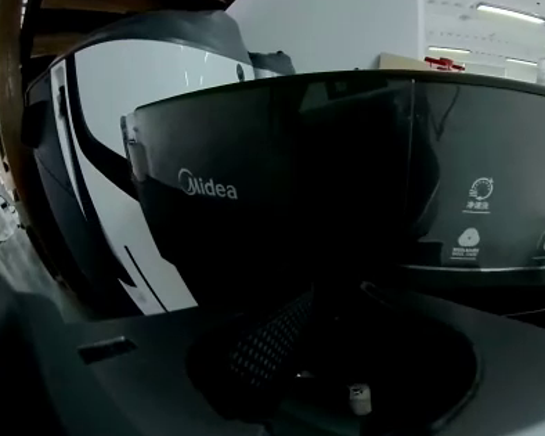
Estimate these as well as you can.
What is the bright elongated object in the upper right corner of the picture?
It is a ceiling light.
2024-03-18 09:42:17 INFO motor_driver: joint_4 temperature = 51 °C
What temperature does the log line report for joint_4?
51 °C
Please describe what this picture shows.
The picture is a wide-angle, close-up view of a glossy dark appliance panel bearing a brand name and small icons, with a white and black object behind it and dark gripper parts in the foreground.
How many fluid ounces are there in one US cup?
8 fluid ounces
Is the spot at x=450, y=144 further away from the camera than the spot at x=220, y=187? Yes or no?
No.
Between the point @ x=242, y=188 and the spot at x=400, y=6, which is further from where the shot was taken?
The spot at x=400, y=6.
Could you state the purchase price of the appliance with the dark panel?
The price cannot be determined from the photo.
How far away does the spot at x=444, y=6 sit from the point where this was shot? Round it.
Approx. 157 cm.
